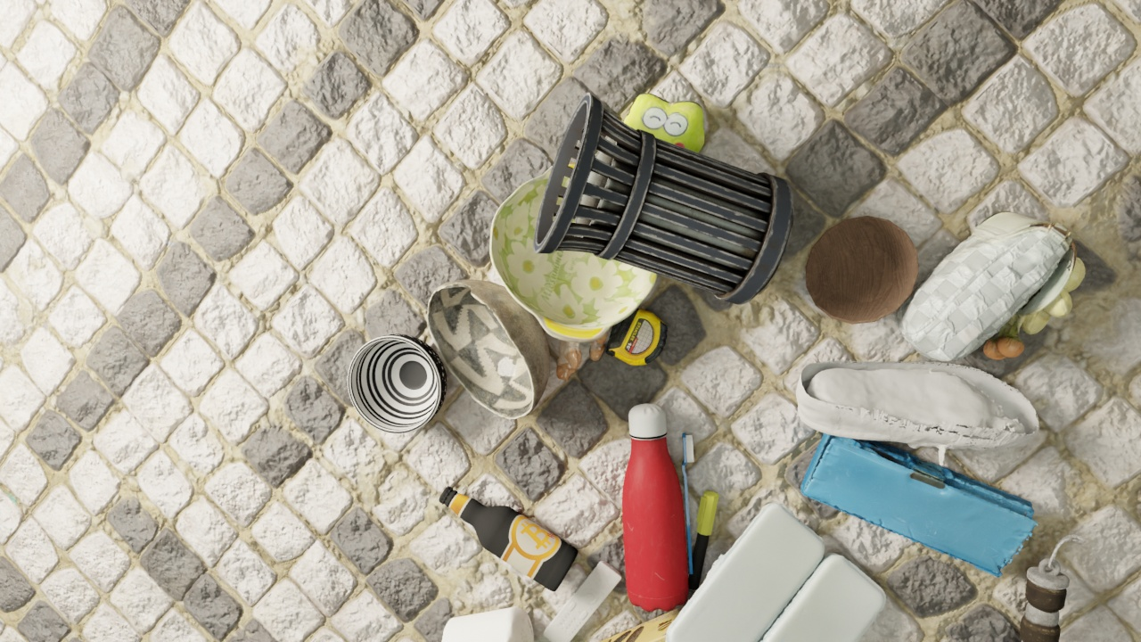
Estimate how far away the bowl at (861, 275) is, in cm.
87.5
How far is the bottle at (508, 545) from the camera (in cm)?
101.1
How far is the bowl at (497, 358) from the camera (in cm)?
94.7
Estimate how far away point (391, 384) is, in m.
0.972
